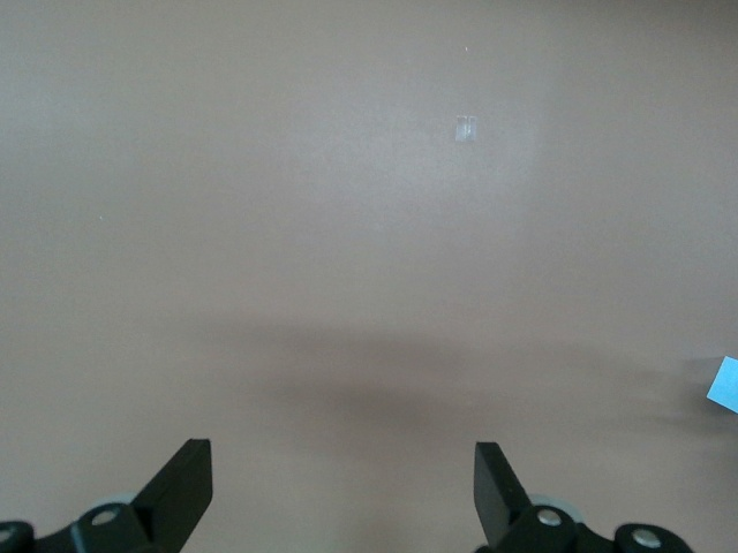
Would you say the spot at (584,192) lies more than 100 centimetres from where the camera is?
no
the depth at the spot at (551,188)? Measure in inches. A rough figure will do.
22
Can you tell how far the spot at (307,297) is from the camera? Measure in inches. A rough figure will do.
23
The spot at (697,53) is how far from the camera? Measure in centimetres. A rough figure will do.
53
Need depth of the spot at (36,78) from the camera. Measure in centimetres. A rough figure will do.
55
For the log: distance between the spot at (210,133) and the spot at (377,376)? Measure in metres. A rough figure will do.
0.38
